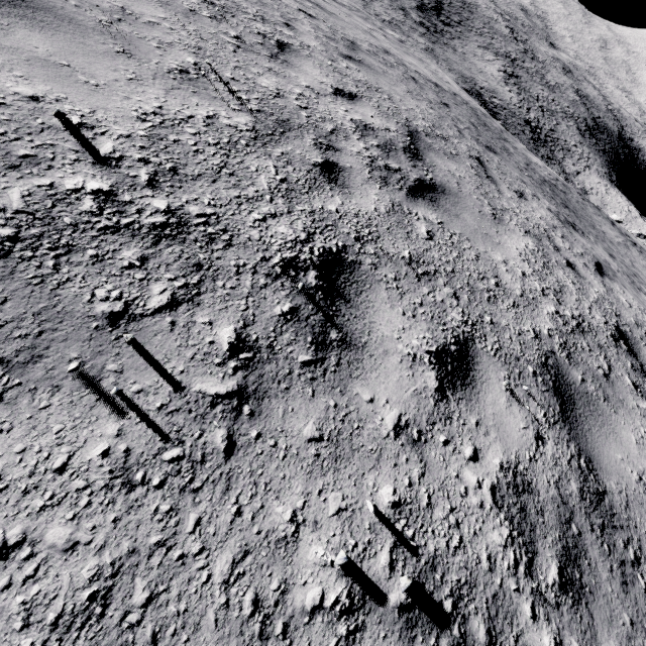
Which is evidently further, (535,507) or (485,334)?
(485,334)

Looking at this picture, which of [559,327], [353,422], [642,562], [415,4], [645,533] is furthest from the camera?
[415,4]

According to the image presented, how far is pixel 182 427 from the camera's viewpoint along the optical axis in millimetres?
1252

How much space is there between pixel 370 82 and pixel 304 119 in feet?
10.5

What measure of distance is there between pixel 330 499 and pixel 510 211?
5476mm

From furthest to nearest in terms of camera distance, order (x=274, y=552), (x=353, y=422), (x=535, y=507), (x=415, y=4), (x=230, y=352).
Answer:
(x=415, y=4)
(x=535, y=507)
(x=353, y=422)
(x=230, y=352)
(x=274, y=552)

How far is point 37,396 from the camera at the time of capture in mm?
1101

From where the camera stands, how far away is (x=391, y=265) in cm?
251

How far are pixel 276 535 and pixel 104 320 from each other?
1088mm

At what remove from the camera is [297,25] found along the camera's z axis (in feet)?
18.2

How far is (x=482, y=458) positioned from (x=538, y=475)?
0.46 metres

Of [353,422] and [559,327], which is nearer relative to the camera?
[353,422]

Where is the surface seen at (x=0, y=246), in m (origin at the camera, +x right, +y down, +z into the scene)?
(-1.29, -0.31, 1.30)

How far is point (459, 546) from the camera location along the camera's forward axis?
1515mm

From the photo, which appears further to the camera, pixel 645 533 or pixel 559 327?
pixel 559 327

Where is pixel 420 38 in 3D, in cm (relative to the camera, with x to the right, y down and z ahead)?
(1269, -3703, 4209)

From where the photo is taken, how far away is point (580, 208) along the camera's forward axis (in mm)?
12438

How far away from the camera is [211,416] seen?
132cm

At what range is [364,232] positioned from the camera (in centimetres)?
259

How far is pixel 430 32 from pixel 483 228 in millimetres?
62903

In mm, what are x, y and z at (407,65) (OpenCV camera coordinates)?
(2571, -7866, 9852)

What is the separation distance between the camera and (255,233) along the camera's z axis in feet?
6.59

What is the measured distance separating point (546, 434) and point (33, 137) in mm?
3542
